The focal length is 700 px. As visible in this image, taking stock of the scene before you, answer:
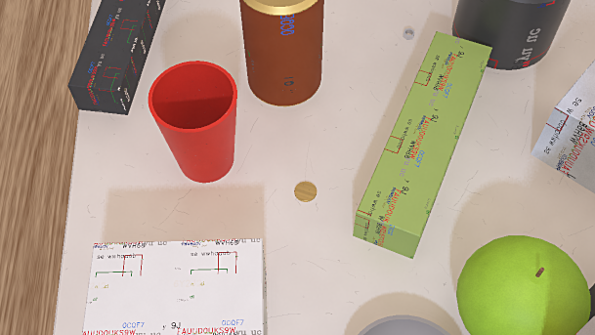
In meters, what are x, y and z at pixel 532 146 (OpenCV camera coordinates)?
(0.194, -0.017, 0.591)

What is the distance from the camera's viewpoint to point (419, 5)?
2.216 feet

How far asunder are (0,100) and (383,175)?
1.392 metres

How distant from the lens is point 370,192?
52.2 centimetres

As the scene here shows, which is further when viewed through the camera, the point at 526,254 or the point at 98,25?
the point at 98,25

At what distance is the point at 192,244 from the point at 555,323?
0.235m

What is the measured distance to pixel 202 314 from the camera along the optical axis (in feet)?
1.473

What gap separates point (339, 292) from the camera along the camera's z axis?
52.5 cm

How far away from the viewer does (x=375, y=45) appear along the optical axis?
0.650m

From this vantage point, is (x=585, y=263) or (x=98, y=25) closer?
(x=585, y=263)

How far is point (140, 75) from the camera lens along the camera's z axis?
0.630 meters

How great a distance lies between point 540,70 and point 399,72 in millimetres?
124

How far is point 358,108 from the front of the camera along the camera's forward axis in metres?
0.612

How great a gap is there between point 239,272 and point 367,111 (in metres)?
0.212

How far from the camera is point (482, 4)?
0.579m

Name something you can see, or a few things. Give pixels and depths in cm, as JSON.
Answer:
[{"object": "box", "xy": [177, 308], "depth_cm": 45.1}, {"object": "cup", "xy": [195, 107], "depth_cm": 56.4}, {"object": "coin", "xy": [305, 191], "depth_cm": 56.7}]

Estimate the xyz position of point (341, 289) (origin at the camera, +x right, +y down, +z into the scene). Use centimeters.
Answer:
(3.2, 9.1, 52.6)
